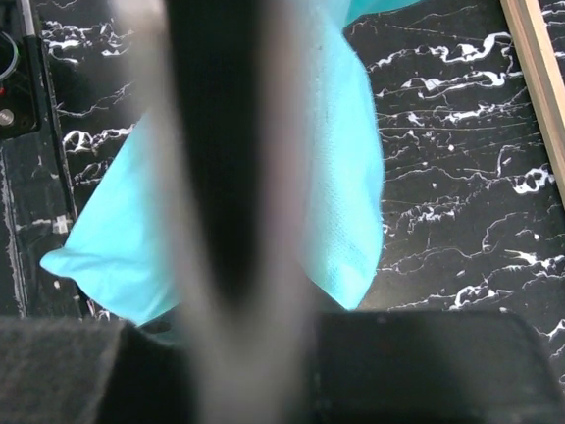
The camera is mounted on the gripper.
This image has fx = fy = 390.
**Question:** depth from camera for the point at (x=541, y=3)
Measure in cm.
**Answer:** 46.0

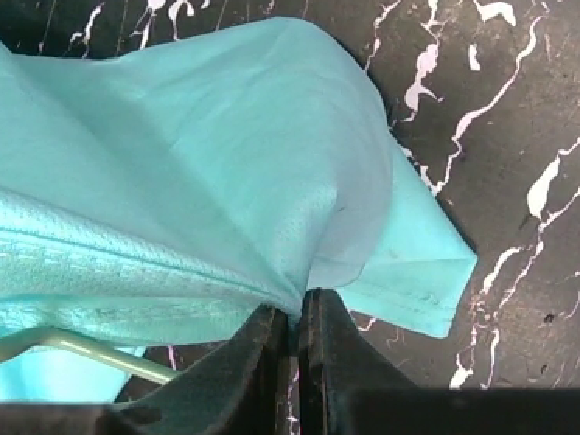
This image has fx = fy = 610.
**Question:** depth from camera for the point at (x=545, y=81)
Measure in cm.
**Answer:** 25.1

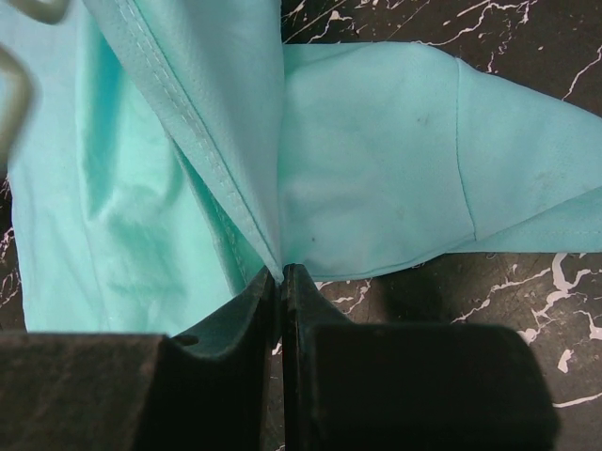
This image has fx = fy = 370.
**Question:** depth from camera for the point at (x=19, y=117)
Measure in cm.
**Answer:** 31.6

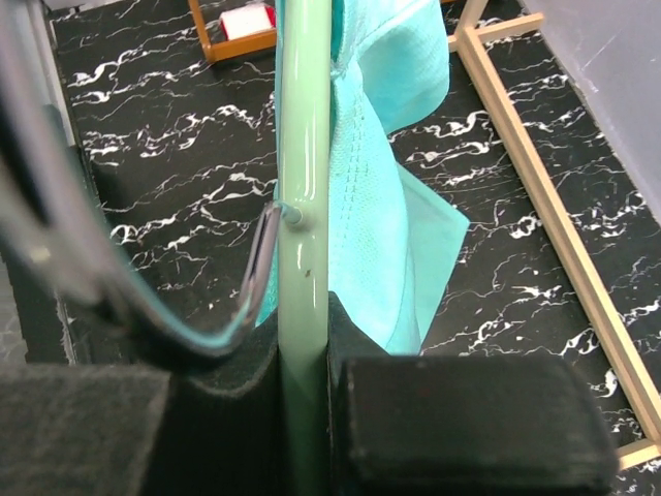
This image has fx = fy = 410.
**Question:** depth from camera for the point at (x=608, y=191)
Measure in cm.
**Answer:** 56.4

